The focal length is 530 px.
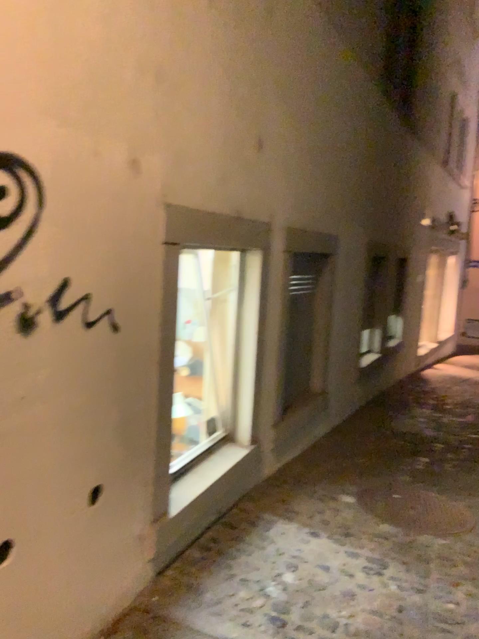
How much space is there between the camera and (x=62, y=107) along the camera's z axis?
1441 mm

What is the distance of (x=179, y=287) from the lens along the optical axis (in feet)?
7.04

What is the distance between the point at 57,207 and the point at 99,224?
0.64 ft

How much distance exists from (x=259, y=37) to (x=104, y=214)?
148 centimetres

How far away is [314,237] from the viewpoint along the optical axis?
364 centimetres

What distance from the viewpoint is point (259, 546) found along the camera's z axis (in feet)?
8.40

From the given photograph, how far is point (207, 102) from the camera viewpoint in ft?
7.15

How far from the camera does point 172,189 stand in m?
2.01

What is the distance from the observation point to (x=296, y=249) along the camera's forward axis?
3.39 meters

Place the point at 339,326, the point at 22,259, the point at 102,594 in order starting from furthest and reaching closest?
the point at 339,326, the point at 102,594, the point at 22,259

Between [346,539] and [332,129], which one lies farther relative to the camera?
[332,129]

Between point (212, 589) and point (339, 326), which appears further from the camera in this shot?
point (339, 326)

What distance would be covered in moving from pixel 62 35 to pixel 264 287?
6.08ft

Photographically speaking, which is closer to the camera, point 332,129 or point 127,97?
point 127,97

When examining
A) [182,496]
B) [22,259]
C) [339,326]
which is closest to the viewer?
[22,259]

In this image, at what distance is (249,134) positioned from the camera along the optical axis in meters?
2.59

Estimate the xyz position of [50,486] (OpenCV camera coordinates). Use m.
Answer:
(-0.55, 0.51, 1.55)

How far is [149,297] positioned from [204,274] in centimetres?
129

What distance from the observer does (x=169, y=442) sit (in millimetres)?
2168

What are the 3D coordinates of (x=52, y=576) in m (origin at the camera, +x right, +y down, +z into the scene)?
(-0.56, 0.79, 1.60)

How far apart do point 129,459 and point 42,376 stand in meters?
0.60

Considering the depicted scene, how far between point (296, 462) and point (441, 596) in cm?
153

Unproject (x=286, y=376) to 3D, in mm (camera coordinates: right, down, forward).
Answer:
(326, 434, 3594)
